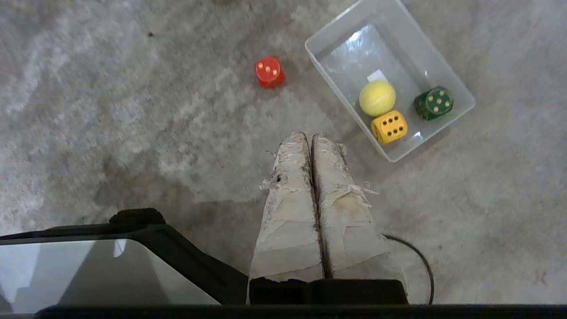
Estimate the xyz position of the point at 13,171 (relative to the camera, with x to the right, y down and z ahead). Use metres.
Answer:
(-0.602, 0.026, 0.628)

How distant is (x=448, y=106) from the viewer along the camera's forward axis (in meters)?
0.503

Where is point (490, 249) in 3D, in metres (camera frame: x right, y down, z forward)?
(0.408, 0.176, 0.555)

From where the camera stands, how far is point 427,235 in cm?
56.2

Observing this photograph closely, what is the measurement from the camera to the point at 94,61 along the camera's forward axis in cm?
61.1

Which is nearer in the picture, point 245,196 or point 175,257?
point 175,257

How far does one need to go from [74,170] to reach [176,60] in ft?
1.078

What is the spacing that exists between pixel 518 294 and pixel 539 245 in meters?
0.106

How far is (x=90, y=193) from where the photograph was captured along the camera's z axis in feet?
2.015

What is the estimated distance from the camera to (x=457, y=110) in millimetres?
502

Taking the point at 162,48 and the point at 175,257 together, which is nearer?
the point at 175,257

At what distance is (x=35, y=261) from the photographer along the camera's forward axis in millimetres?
352

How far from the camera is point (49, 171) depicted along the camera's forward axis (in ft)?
2.039

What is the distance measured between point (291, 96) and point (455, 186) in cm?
37.2

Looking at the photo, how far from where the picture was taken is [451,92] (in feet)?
1.666

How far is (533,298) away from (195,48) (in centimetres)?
84.8

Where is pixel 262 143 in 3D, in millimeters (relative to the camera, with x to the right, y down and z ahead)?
(-43, -35, 582)

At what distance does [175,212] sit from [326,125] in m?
0.363

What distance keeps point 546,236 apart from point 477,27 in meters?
0.432

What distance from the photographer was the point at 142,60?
601 millimetres
